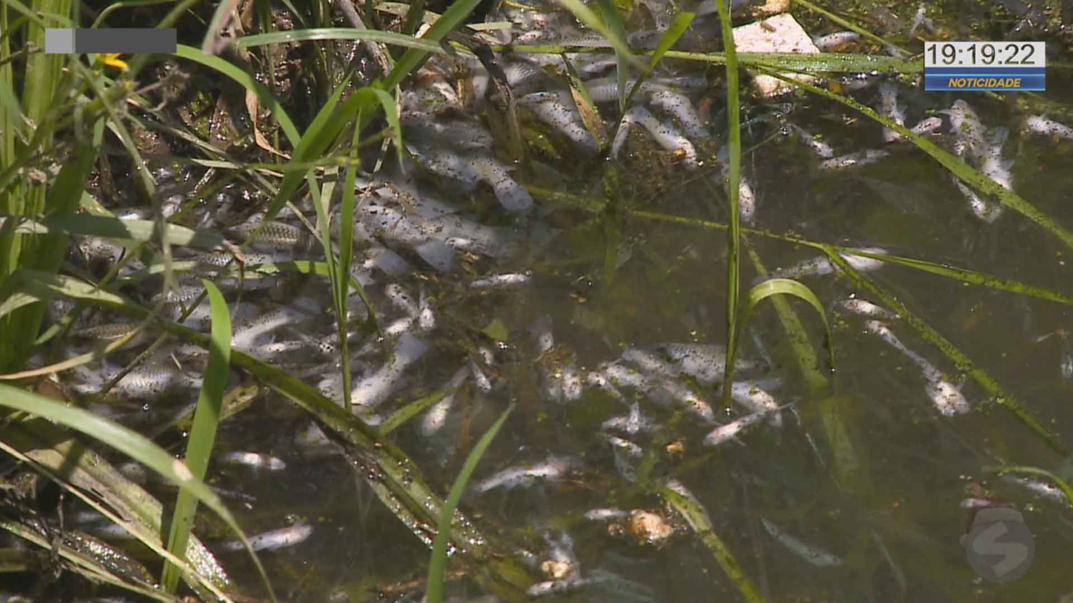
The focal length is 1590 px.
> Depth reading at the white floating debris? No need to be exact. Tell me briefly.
It's 1.6 m away.
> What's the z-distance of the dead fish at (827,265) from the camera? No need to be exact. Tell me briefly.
The dead fish at (827,265) sits about 1.4 m away.
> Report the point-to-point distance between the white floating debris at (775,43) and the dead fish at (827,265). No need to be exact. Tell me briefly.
Roughly 0.3 m.
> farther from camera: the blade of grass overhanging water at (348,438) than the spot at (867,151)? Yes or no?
no
